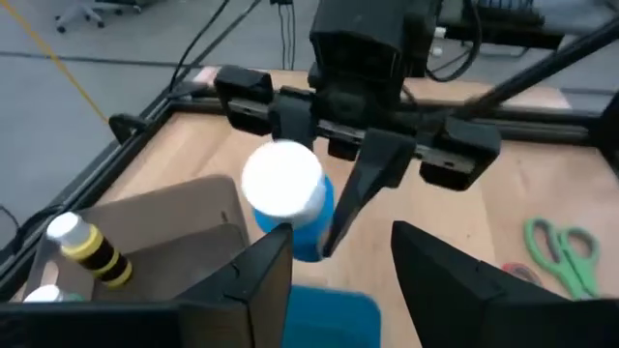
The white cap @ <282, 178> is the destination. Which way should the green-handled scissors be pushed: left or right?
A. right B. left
B. left
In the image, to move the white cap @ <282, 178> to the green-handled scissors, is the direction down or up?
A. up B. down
B. down
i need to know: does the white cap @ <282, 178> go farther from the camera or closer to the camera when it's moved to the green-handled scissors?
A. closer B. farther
B. farther
